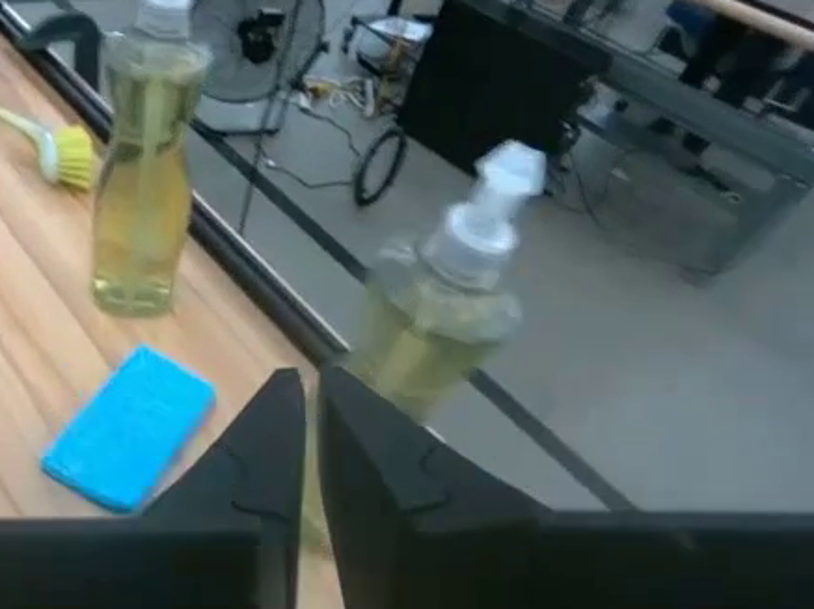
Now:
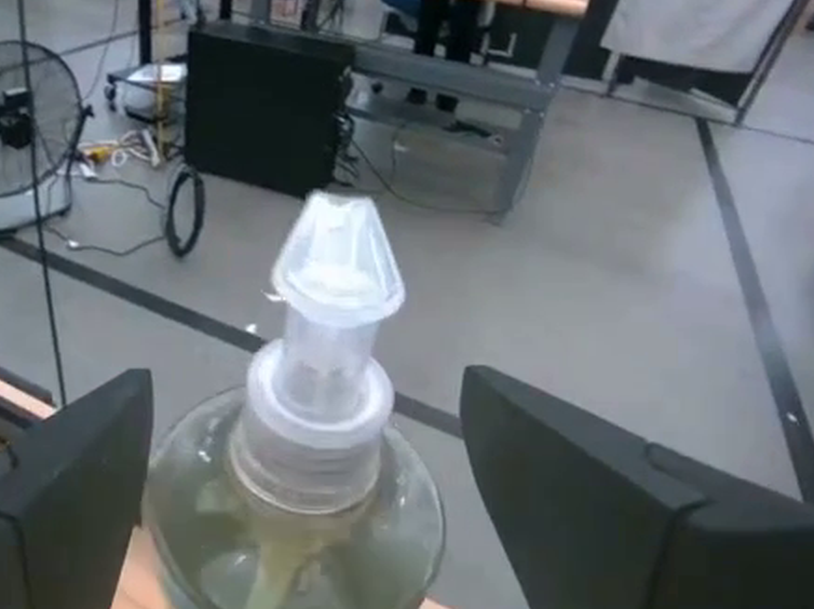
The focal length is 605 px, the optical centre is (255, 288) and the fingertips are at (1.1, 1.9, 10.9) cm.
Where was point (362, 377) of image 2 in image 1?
[502, 224]
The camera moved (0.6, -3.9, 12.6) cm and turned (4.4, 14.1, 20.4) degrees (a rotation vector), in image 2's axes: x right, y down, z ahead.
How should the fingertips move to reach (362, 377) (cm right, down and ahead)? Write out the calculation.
In image 1: (502, 224)
Lens distortion: small
Corrected for the turn = (502, 224) rotated by (-4.4, -14.1, -20.4) degrees = (316, 221)
Parallax in y = 221 − 377 = -156 px
Pixels from centre = 221 − 288 = -67 px
Depth = (focal length × move down − pixels from centre × move ahead) / parallax = (605 × (-3.9) − (-67) × 12.6) / (-156) = (-2359.5 − (-844.2)) / (-156) = -1515.3 / (-156) = 9.7 cm
Right of the camera = (x − centre x) × depth / focal length = (362 − 255) × 9.7 / 605 = 1.7 cm
Down from the camera = (y − centre y) × depth / focal length = (377 − 288) × 9.7 / 605 = 1.4 cm
Offset = (right, down, depth) − fingertips = (1.7, 1.4, 9.7) − (1.1, 1.9, 10.9) = (0.6, -0.5, -1.2) cm
Between the fingers? yes
